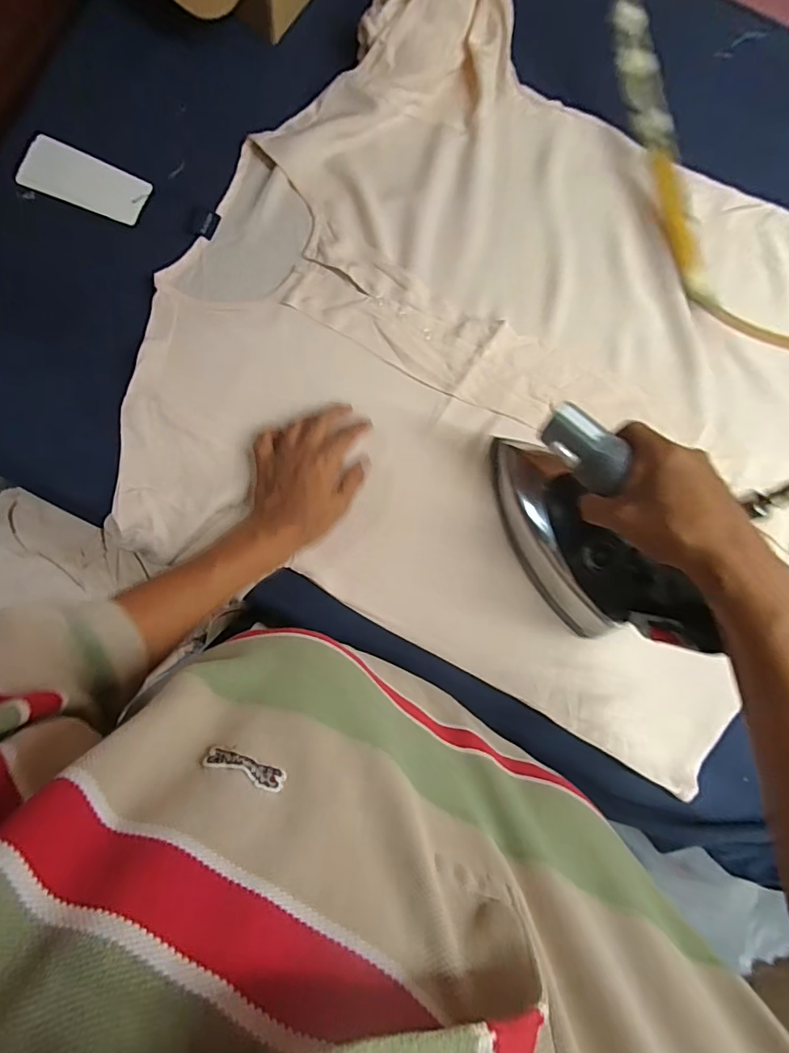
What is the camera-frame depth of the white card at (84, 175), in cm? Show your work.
Opposite edges: (24, 155), (143, 209)
True span across the line of sight: about 12.4 cm
Apparent span = sqrt((143 - 24)^2 + (209 - 155)^2) = 131 px
Focal length: about 480 px
Distance from the camera = focal length * true span / apparent span = 480 * 12.4 / 131 = 45.4 cm
